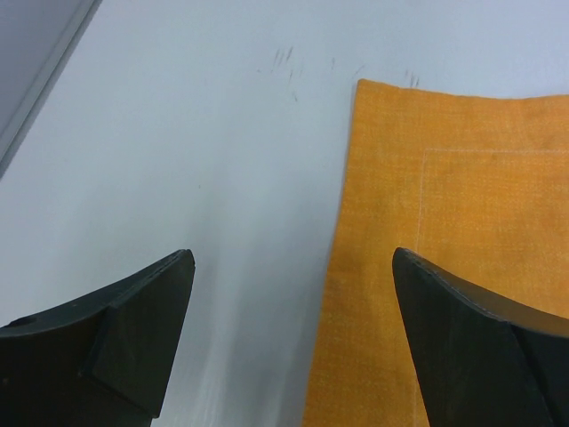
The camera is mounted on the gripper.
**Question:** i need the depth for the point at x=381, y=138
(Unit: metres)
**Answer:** Roughly 0.213m.

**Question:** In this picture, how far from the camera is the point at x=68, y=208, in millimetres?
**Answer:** Roughly 215mm.

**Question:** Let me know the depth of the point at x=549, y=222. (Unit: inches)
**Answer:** Roughly 7.2in.

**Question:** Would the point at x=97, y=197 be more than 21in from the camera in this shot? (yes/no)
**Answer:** No.

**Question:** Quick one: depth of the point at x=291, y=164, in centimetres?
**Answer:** Roughly 21.3cm.

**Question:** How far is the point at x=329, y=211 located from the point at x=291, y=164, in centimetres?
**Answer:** Roughly 3.9cm.

